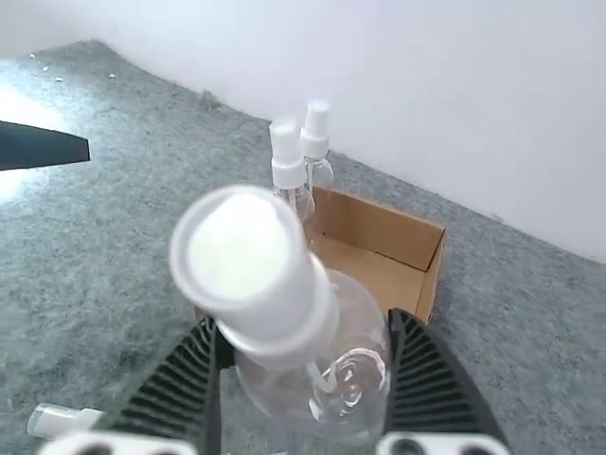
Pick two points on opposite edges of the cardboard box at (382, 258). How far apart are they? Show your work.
Actual span ≈ 14.8 cm
Opposite edges: (311, 236), (437, 275)
Apparent span = √((437 − 311)² + (275 − 236)²) = 132 px
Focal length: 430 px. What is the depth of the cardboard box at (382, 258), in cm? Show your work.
Distance from the camera = focal length × actual span ÷ apparent span = 430 × 14.8 ÷ 132 = 48.2 cm
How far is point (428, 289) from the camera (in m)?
0.418
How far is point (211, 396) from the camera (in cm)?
9.4
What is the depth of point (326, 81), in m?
0.600
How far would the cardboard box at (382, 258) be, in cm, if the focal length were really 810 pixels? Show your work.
Distance from the camera = focal length × actual span ÷ apparent span = 810 × 14.8 ÷ 132 = 90.8 cm
